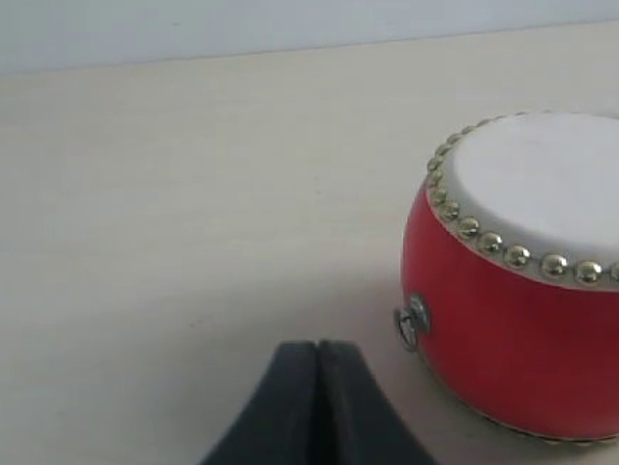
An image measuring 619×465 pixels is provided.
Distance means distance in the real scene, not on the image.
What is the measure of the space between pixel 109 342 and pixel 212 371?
6.2cm

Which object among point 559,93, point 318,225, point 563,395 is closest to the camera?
point 563,395

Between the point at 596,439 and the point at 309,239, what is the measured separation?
20.1 centimetres

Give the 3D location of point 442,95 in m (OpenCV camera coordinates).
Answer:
(0.112, -0.116, 0.590)

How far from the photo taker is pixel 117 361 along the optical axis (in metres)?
0.37

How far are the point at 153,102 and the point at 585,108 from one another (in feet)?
1.17

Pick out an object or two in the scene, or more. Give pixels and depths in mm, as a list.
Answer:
- drum (572, 272): 258 mm

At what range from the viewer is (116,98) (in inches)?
24.16

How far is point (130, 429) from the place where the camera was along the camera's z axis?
0.34 m

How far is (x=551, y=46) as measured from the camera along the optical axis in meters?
0.66

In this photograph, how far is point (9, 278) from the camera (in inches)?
16.79

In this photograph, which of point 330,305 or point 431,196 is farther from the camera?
point 330,305

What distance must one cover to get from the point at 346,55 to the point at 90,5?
0.776 ft

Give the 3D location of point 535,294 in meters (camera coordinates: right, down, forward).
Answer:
(0.084, 0.023, 0.264)

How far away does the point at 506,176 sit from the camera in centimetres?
29.5

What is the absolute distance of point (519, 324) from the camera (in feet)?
0.89

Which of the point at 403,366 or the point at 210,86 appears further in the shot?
the point at 210,86

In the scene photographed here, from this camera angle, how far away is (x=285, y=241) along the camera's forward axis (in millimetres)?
443
